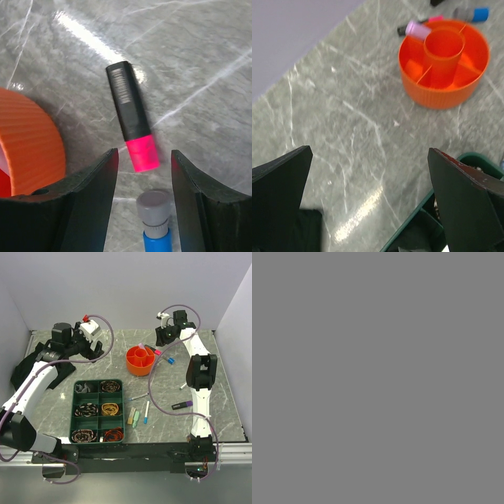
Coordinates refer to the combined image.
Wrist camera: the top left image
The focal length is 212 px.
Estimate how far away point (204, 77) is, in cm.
19.8
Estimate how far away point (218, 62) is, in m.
0.20
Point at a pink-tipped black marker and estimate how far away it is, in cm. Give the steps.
Location: (129, 115)
Edges: (115, 63), (149, 170)
Span in the image = sqrt((149 - 115)^2 + (170 - 63)^2) = 112 px
True span: about 10.6 cm
Distance from the camera = focal length * true span / span in the image = 212 * 10.6 / 112 = 20.1 cm
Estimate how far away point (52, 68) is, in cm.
21.8
